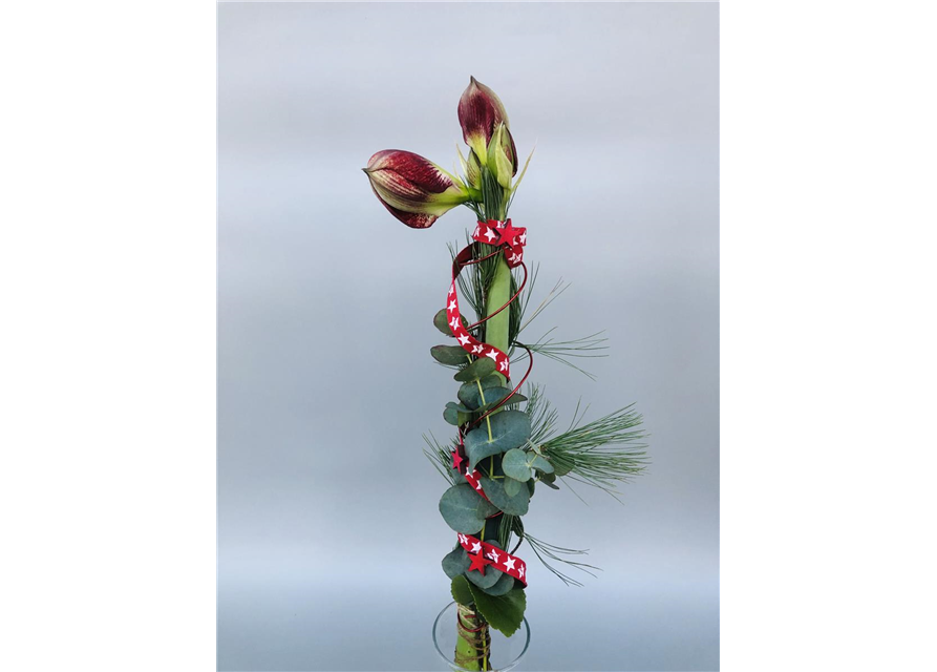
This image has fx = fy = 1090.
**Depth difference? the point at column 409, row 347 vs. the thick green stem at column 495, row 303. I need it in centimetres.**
39.3 cm

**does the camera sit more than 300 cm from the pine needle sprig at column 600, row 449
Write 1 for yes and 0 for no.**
0

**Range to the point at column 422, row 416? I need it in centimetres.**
152.5 cm

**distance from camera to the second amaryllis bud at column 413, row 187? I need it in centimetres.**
109.0 cm

